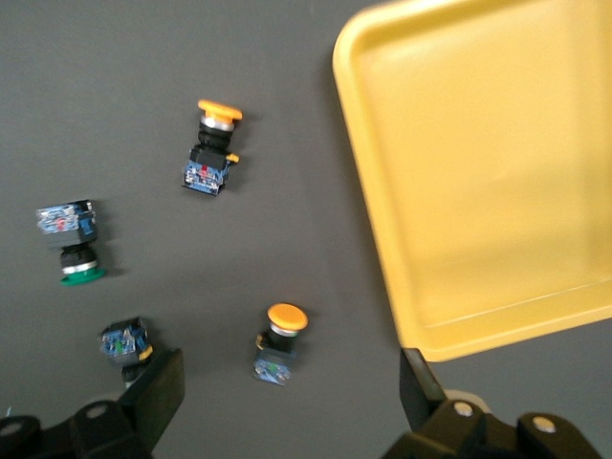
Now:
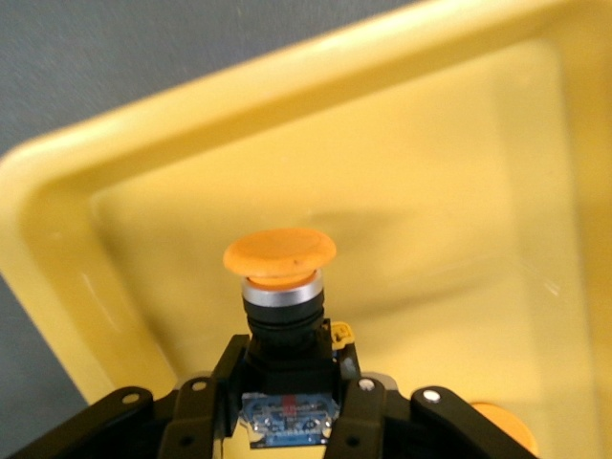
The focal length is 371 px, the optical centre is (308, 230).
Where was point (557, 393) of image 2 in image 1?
[591, 196]
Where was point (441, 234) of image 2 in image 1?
[531, 86]
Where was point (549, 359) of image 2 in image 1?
[587, 171]
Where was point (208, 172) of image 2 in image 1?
[419, 42]
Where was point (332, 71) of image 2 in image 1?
out of view
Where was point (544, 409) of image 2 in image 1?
[583, 208]
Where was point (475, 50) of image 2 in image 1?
out of view
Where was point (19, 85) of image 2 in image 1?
out of view
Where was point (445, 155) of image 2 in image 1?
[538, 41]
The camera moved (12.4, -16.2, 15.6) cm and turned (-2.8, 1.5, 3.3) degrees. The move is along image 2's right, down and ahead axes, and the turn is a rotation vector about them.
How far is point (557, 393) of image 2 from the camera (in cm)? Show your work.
In image 1: (591, 196)
Lens distortion: small
Without the rotation = (591, 196) rotated by (2.8, -1.5, -3.3) degrees = (575, 163)
Parallax in y = 163 - 393 = -230 px
Pixels from centre = 163 - 230 = -67 px
Depth = (focal length × move down - pixels from centre × move ahead) / parallax = (371 × (-16.2) - (-67) × 15.6) / (-230) = (-6010.2 - (-1045.2)) / (-230) = -4965 / (-230) = 21.6 cm
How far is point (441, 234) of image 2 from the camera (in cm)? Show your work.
In image 1: (531, 86)
Lens distortion: small
Without the rotation = (531, 86) rotated by (2.8, -1.5, -3.3) degrees = (513, 55)
Parallax in y = 55 - 234 = -179 px
Pixels from centre = 55 - 230 = -175 px
Depth = (focal length × move down - pixels from centre × move ahead) / parallax = (371 × (-16.2) - (-175) × 15.6) / (-179) = (-6010.2 - (-2730)) / (-179) = -3280.2 / (-179) = 18.3 cm
